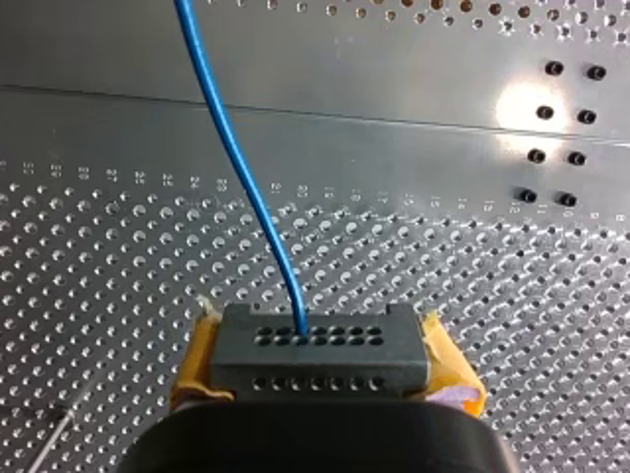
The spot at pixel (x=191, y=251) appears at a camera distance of 451 mm.
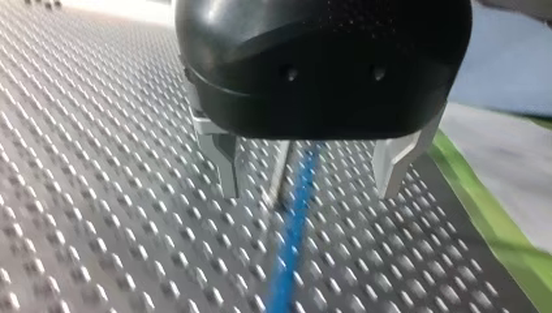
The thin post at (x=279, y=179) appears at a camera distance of 257 mm.
